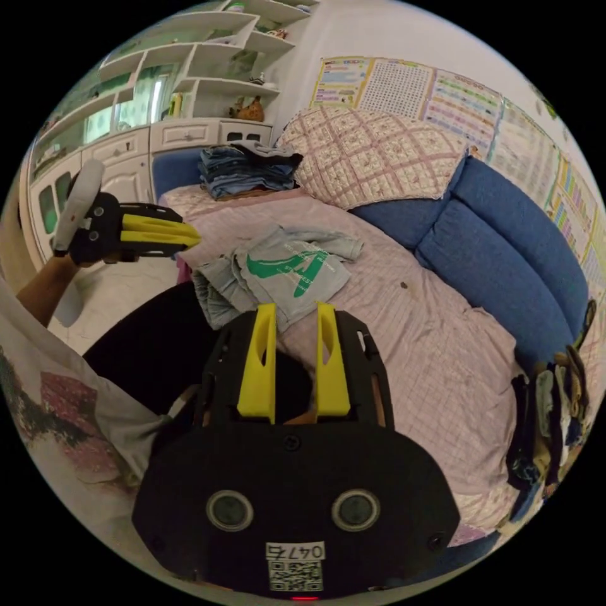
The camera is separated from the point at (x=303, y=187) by 119.9 cm.
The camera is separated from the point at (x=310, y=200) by 113.7 cm.
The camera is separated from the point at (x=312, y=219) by 93.5 cm.
